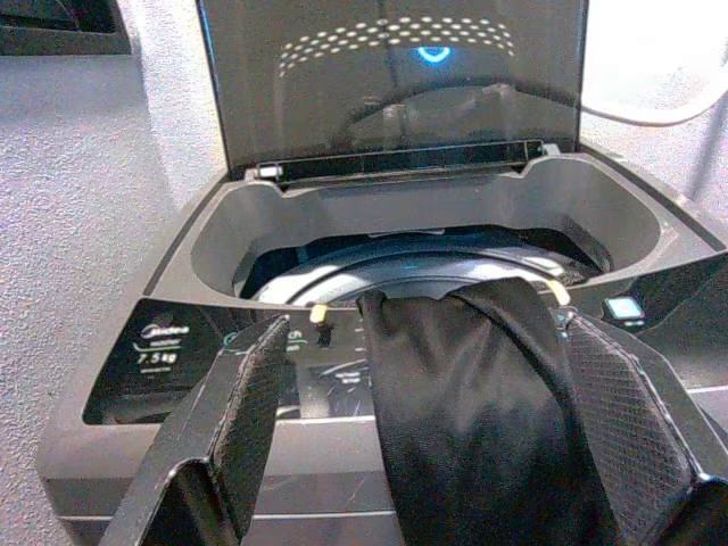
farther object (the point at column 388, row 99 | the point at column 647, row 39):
the point at column 647, row 39
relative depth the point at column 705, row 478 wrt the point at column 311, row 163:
-48.3 centimetres
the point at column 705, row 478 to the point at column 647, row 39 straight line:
74.5 centimetres
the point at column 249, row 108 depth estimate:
52.9 centimetres
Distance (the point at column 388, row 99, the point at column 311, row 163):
11.7 centimetres
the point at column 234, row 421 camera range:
7.4 centimetres
